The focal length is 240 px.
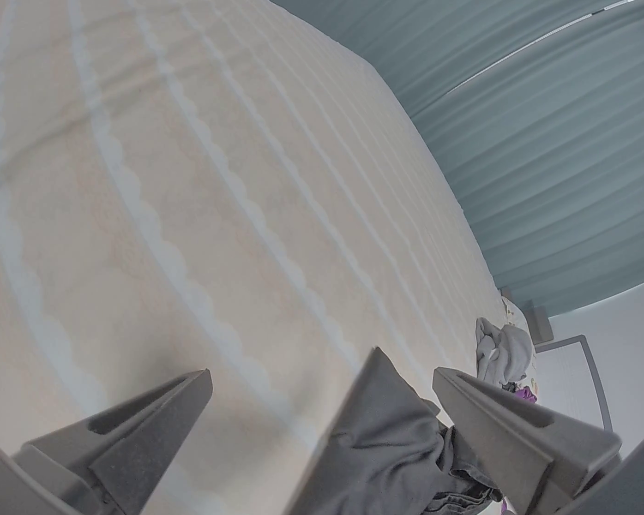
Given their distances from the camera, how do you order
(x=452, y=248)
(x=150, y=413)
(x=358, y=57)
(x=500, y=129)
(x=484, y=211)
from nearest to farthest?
(x=150, y=413) → (x=452, y=248) → (x=358, y=57) → (x=500, y=129) → (x=484, y=211)

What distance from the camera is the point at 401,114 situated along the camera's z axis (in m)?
0.938

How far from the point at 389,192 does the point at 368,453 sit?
0.382 metres

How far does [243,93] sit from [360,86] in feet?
1.764

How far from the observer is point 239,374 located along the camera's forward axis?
130 millimetres

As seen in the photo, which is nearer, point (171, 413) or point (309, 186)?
point (171, 413)

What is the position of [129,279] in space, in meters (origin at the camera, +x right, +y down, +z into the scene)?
(-0.103, 0.012, 0.107)

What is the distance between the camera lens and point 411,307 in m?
0.314

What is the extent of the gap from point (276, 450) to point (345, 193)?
0.272 metres

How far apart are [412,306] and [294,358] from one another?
0.213m

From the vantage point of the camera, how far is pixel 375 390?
0.612 feet

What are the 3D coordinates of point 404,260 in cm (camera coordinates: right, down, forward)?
(12.3, 0.4, 34.8)

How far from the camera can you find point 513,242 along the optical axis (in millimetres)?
1279

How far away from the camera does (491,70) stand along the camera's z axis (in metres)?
0.942

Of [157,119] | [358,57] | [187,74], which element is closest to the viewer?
[157,119]

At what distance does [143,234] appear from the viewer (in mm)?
120

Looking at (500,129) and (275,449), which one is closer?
(275,449)

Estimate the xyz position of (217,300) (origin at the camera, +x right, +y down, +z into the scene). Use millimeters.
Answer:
(-65, 27, 140)

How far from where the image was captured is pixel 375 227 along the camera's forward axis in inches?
12.58

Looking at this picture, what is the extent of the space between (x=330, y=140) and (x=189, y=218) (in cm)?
24.7

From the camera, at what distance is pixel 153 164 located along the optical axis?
13.6cm

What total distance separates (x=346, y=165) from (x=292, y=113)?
10.2 centimetres

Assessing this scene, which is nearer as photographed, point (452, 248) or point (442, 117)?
point (452, 248)
